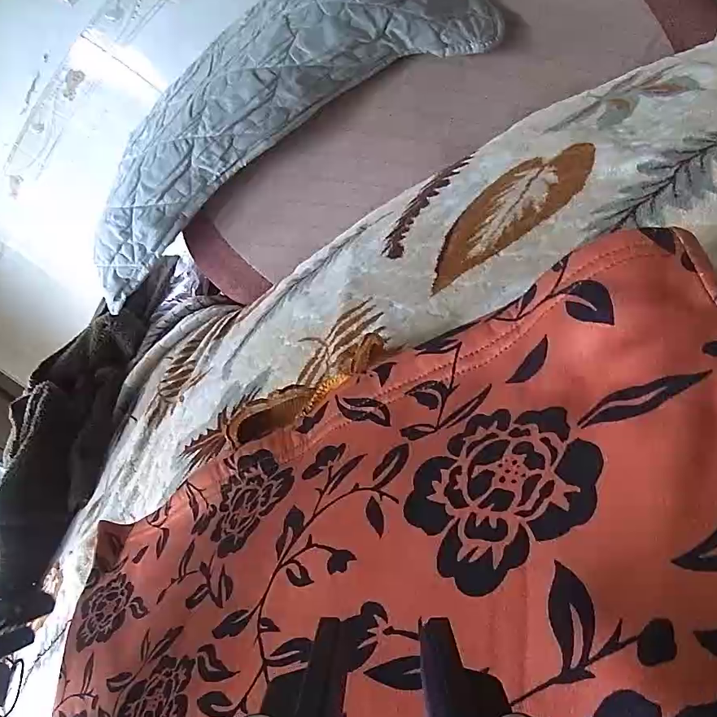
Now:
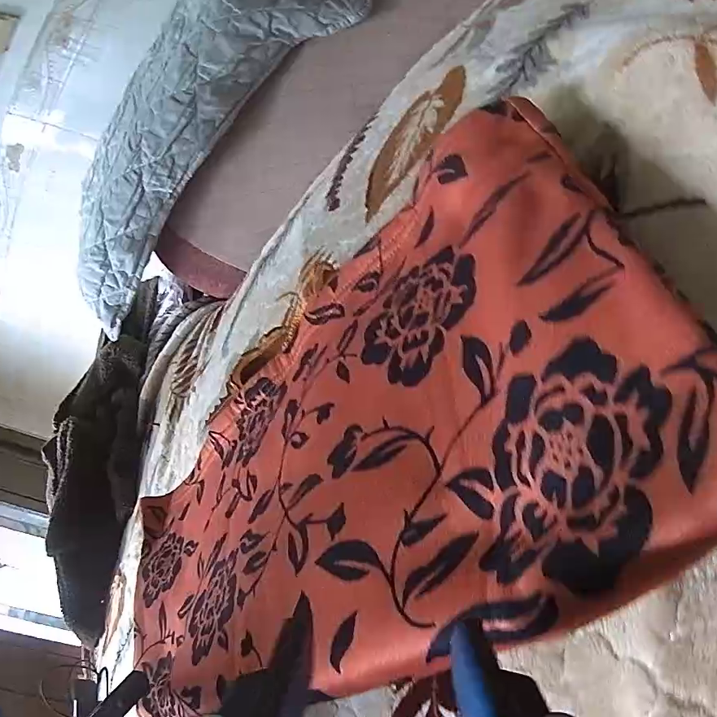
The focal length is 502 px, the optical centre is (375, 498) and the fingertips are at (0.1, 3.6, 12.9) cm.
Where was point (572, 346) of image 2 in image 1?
out of view
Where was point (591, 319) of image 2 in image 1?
out of view
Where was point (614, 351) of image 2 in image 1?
out of view
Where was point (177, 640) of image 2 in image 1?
[101, 713]
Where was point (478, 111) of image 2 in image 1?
[632, 227]
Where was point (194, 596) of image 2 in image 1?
[132, 677]
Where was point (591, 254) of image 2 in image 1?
out of view
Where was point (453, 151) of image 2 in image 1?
[597, 278]
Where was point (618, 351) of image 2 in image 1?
out of view
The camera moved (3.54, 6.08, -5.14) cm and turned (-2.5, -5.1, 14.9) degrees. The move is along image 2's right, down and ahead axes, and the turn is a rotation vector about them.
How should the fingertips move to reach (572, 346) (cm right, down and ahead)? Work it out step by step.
Match in image 1: out of view, so can't triangulate
Depth ≈ 12.7 cm
Right of the camera ≈ 5.5 cm
Down from the camera ≈ -4.2 cm
Offset = (right, down, depth) - fingertips = (5.5, -4.2, 12.7) - (0.1, 3.6, 12.9) = (5.4, -7.8, -0.2) cm
Would the fingertips close on that exact spot? no
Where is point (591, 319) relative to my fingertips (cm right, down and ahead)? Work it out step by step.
Match in image 1: out of view, so can't triangulate
Depth ≈ 12.3 cm
Right of the camera ≈ 6.0 cm
Down from the camera ≈ -5.0 cm
Offset = (right, down, depth) - fingertips = (6.0, -5.0, 12.3) - (0.1, 3.6, 12.9) = (5.9, -8.6, -0.6) cm
Would the fingertips close on that exact spot? no
